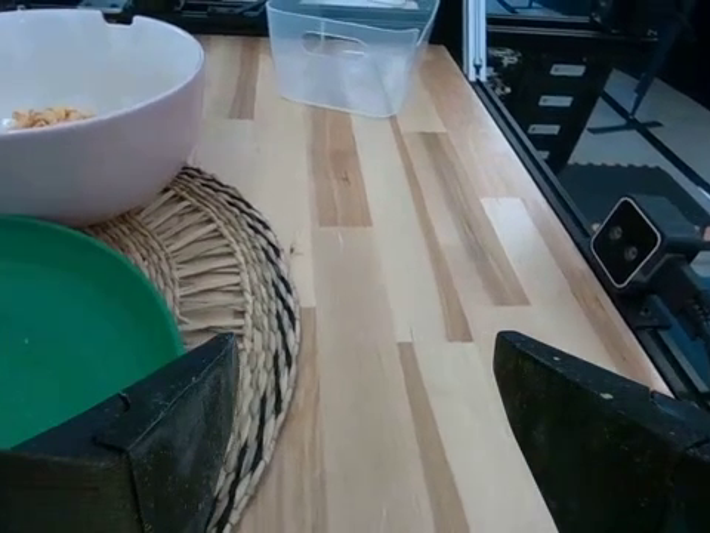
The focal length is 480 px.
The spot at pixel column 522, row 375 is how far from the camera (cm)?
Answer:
9.5 cm
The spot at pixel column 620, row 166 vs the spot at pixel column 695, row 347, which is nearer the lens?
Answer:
the spot at pixel column 695, row 347
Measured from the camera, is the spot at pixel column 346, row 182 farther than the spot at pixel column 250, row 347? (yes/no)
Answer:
yes
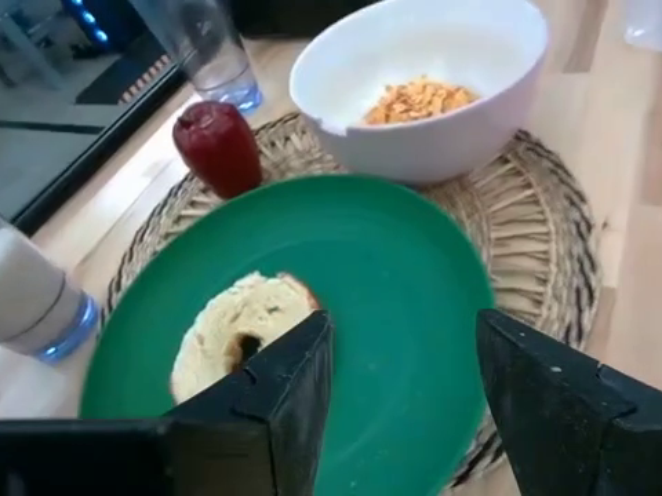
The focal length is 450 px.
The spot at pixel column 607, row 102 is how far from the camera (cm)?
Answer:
35.8 cm
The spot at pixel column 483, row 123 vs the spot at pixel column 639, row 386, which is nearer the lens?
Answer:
the spot at pixel column 639, row 386
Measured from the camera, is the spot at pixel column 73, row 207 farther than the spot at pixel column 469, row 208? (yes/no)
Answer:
yes
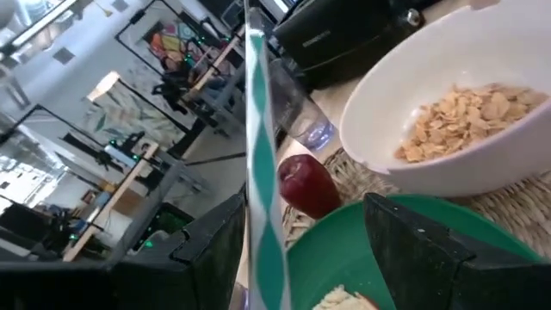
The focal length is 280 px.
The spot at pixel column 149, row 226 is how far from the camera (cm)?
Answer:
275.4 cm
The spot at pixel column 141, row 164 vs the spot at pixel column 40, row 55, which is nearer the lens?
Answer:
the spot at pixel column 141, row 164
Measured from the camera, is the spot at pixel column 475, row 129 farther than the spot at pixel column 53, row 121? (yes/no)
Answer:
no
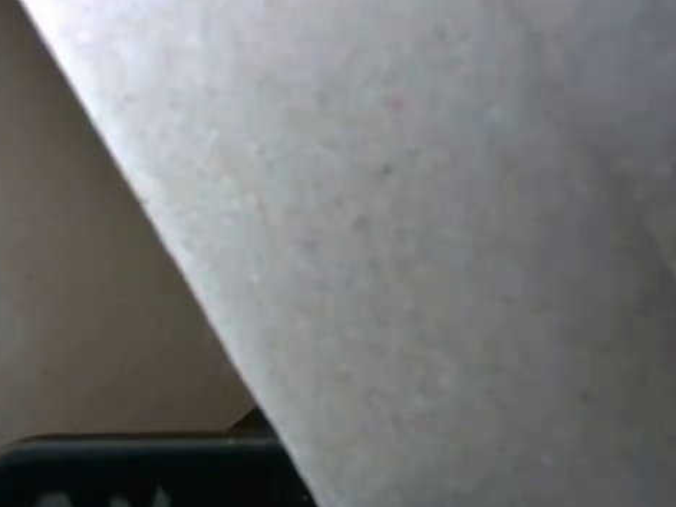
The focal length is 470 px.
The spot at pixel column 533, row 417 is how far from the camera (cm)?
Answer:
3.0 cm
